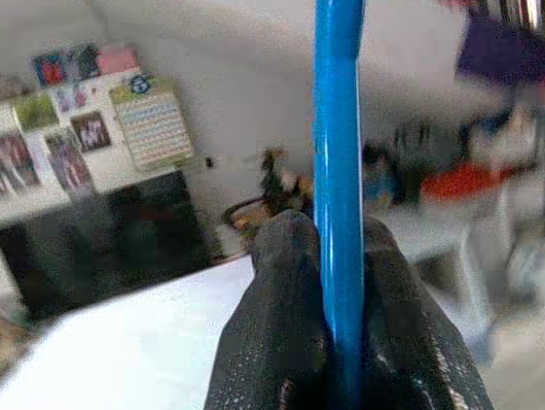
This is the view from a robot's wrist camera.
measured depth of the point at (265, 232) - 3 in
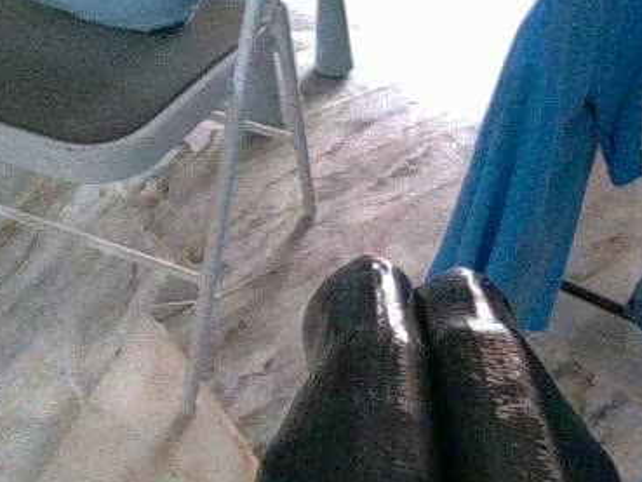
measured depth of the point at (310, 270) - 43 in
